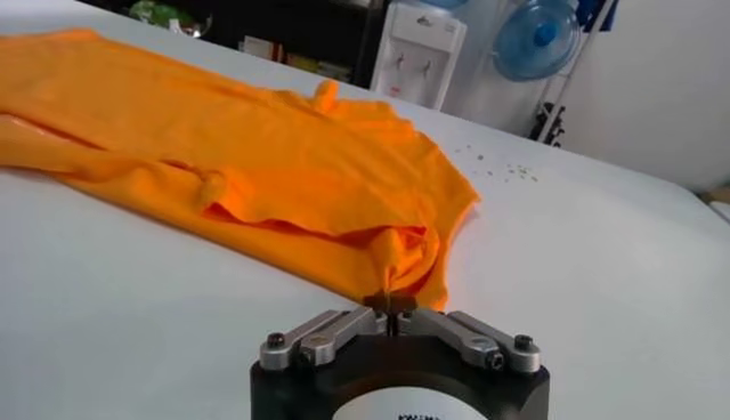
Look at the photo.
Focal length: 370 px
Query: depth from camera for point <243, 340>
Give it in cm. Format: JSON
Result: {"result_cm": 18.2}
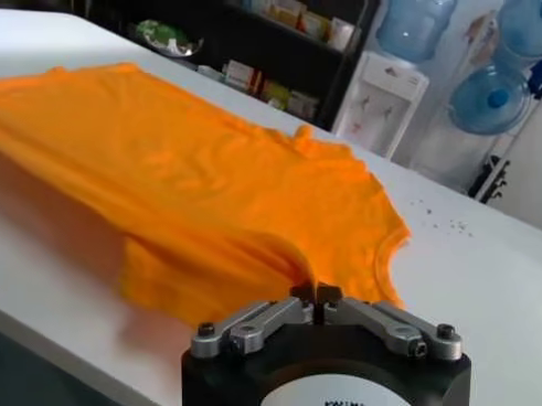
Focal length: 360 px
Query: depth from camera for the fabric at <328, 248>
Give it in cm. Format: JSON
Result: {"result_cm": 39.7}
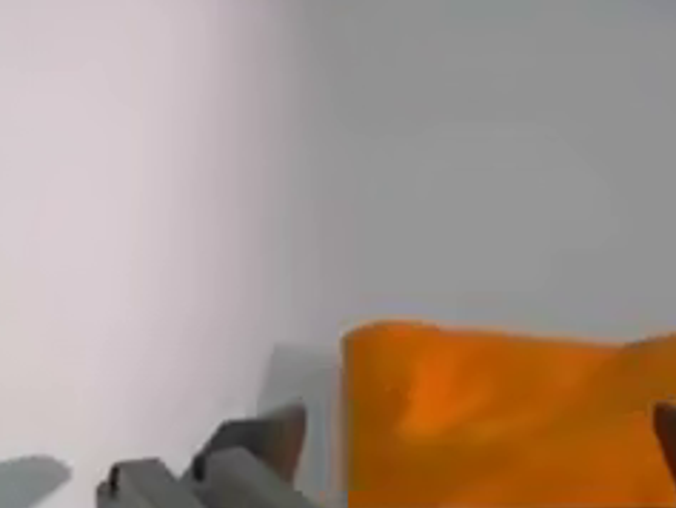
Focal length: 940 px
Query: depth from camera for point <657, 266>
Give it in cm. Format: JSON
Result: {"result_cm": 36.5}
